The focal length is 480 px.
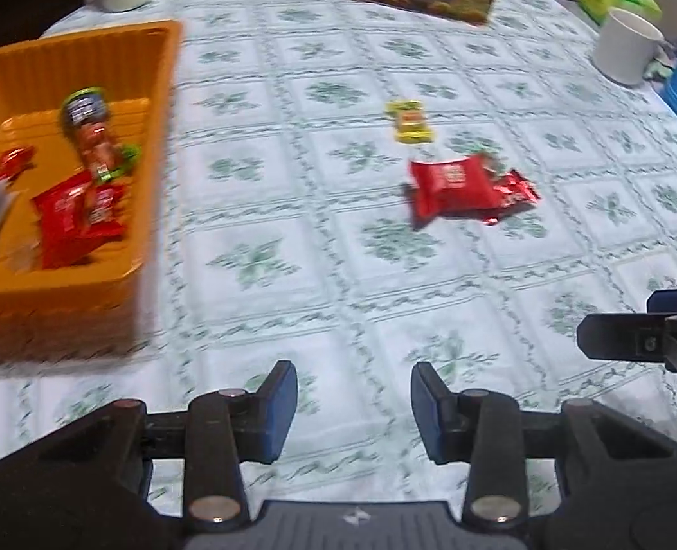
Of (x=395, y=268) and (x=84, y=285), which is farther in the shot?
(x=395, y=268)

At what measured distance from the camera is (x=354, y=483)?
0.226 m

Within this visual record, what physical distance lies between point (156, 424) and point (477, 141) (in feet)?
1.227

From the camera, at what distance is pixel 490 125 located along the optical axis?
0.411m

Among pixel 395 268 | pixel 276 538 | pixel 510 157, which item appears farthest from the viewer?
pixel 510 157

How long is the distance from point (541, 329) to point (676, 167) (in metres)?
0.309

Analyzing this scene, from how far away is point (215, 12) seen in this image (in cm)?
49.2

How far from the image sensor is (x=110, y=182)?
1.057 feet

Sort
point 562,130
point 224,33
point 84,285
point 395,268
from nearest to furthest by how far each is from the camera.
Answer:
point 84,285
point 395,268
point 562,130
point 224,33

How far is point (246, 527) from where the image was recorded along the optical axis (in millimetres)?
60

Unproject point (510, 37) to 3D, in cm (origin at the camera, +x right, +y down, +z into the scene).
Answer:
(22.3, -30.8, 54.0)

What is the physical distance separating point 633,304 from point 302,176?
266 millimetres

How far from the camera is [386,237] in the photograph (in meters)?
0.321

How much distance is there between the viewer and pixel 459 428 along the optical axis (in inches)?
3.85

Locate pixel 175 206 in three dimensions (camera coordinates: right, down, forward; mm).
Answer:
(-114, -47, 318)

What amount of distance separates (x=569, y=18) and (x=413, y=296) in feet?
2.029

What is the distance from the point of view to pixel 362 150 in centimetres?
37.0

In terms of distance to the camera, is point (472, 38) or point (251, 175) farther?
point (472, 38)

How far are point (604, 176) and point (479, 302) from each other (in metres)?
0.212

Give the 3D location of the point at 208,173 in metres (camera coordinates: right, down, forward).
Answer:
(-0.096, -0.074, 0.339)

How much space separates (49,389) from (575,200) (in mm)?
409

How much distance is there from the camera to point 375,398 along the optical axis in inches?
10.01
